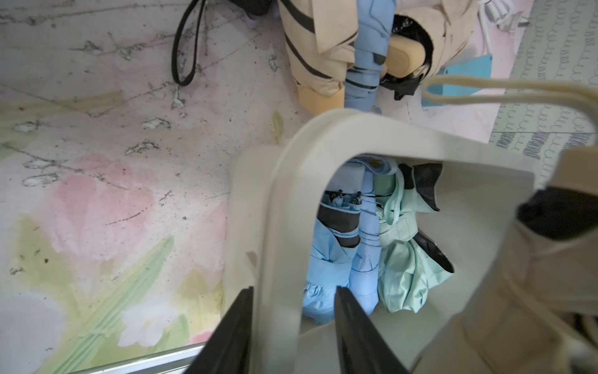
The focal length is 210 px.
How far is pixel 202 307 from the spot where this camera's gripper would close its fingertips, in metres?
0.156

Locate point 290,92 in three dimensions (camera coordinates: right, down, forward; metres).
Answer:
(-0.004, -0.083, 0.209)

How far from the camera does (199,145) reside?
17.6 centimetres

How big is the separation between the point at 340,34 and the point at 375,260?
0.656 ft

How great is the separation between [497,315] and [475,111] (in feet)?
1.639

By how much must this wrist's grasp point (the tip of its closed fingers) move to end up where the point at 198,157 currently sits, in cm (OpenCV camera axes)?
(-8.1, -7.0, 8.2)

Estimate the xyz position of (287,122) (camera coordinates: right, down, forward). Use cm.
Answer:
(-0.8, -5.7, 21.4)

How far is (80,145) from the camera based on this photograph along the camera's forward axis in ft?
0.455

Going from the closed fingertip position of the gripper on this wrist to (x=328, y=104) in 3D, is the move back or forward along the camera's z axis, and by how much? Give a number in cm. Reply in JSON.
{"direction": "forward", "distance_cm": 7.8}

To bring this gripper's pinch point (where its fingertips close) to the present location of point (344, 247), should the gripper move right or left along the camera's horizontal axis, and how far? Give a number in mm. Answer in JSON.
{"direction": "right", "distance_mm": 44}

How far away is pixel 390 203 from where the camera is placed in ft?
0.732

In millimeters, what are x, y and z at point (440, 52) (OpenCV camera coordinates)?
(155, -129, 222)

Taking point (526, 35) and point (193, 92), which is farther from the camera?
point (526, 35)

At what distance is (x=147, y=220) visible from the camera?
167mm

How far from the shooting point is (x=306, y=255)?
0.062 metres

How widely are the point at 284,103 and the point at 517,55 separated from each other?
0.725 meters

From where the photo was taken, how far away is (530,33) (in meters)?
0.535

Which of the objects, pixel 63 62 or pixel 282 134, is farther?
pixel 282 134

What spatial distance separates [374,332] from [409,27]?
25.6cm

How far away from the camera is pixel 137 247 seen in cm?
16.7

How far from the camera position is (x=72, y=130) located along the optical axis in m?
0.135

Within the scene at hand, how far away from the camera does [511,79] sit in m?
0.551

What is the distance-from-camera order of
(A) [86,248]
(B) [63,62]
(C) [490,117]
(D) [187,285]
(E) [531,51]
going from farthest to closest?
1. (E) [531,51]
2. (C) [490,117]
3. (D) [187,285]
4. (A) [86,248]
5. (B) [63,62]

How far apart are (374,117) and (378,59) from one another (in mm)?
159

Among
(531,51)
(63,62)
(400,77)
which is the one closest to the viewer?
(63,62)

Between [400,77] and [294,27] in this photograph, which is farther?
[400,77]

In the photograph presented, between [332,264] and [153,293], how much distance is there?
0.158 m
